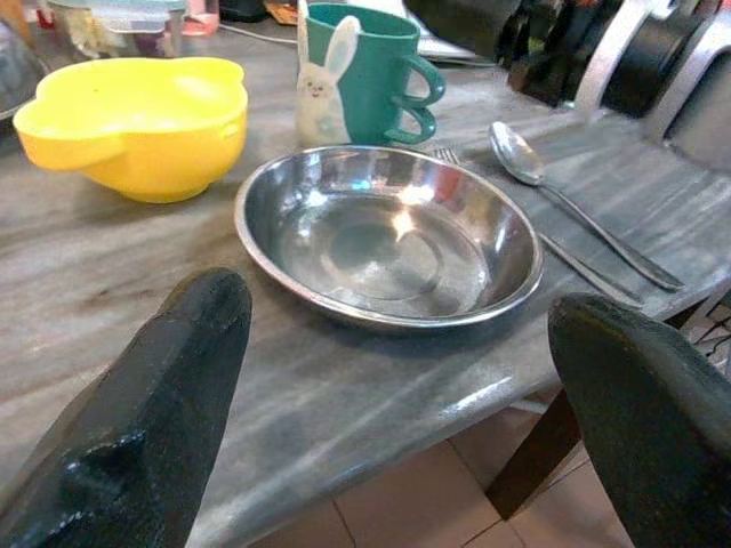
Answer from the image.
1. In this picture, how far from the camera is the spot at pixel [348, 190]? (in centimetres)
28.8
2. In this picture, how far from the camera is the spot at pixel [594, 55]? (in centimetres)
22.4
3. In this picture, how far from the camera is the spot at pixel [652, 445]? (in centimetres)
6.8
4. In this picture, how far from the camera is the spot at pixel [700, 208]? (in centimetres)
38.3
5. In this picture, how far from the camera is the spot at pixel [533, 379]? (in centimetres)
22.0
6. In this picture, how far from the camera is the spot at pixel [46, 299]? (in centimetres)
20.6
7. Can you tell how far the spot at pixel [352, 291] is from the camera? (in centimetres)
23.9
